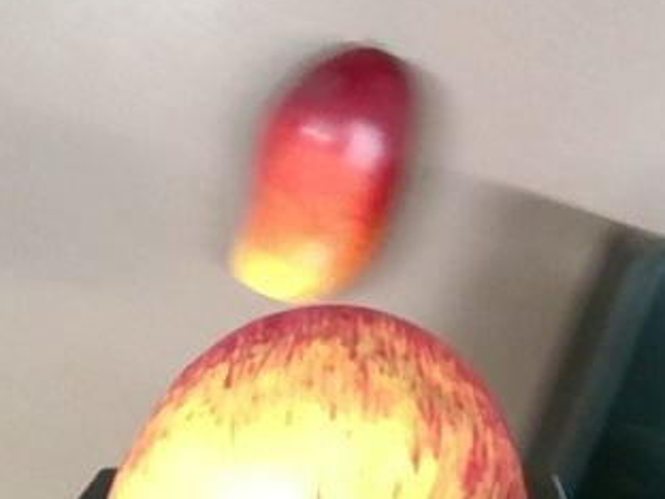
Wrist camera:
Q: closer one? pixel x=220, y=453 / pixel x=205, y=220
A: Looks like pixel x=220, y=453.
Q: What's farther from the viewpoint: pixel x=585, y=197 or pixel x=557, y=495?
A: Pixel x=585, y=197 is further away.
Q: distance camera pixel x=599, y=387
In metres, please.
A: 0.403 m.
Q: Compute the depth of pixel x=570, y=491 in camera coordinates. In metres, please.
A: Roughly 0.414 m.
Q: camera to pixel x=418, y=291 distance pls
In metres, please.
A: 0.406 m.
